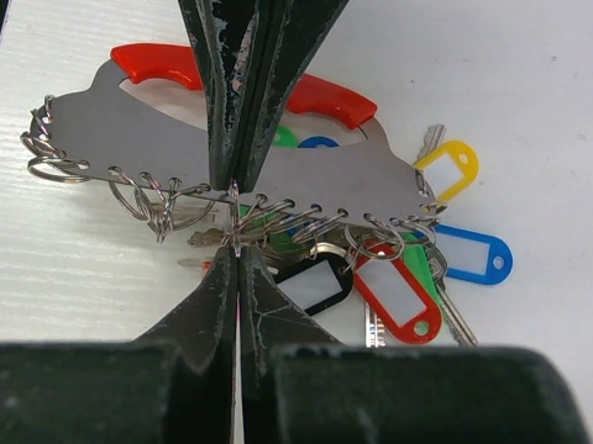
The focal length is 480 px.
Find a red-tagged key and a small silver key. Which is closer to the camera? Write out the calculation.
Red-tagged key: pixel (384, 283), depth ≈ 20.2 cm
Small silver key: pixel (434, 135), depth ≈ 22.7 cm
Depths: 20.2 < 22.7
Answer: red-tagged key
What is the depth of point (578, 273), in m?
0.22
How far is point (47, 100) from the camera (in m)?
0.17
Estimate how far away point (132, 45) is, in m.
0.20
